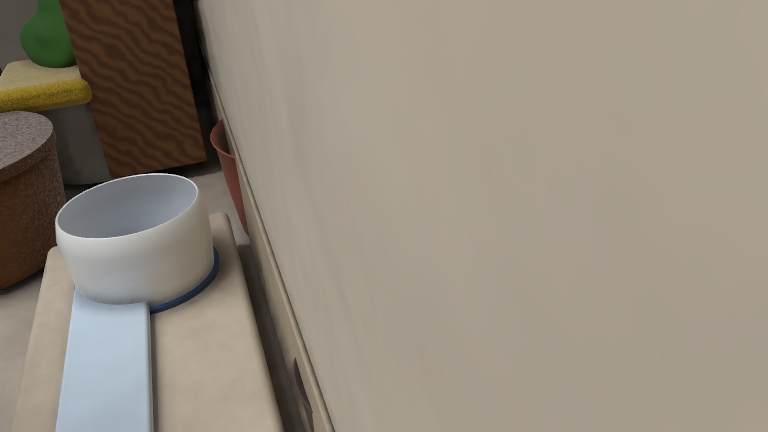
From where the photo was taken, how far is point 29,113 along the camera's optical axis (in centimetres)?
197.4

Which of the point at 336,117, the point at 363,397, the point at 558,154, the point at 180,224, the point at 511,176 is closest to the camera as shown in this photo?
the point at 558,154

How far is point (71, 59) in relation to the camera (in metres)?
2.130

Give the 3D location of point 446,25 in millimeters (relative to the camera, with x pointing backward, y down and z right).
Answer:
(-223, -60, 20)

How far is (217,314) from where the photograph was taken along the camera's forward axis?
55.35 inches

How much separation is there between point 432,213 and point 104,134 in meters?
2.055

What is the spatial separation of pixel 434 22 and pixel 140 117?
2.063m

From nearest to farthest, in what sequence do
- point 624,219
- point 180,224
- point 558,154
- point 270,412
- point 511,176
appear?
point 624,219
point 558,154
point 511,176
point 270,412
point 180,224

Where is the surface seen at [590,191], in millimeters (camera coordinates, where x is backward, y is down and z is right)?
(-160, -6, 47)

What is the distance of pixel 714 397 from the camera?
0.435 ft

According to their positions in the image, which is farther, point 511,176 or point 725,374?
point 511,176

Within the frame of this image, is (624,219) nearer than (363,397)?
Yes

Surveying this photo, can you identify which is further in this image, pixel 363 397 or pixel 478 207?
pixel 363 397

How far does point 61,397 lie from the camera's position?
1.186 meters

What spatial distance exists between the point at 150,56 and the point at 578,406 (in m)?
2.084

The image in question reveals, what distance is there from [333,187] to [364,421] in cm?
21.7

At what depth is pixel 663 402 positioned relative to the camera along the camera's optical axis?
14.9cm

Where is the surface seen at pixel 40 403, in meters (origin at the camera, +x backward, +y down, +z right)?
(-1.217, 0.325, -0.596)

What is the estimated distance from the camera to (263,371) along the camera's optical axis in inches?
49.19

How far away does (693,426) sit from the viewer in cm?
14.1

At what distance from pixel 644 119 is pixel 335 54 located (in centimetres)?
27.7

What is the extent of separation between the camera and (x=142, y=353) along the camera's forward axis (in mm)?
1271

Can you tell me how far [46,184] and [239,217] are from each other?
19.33 inches
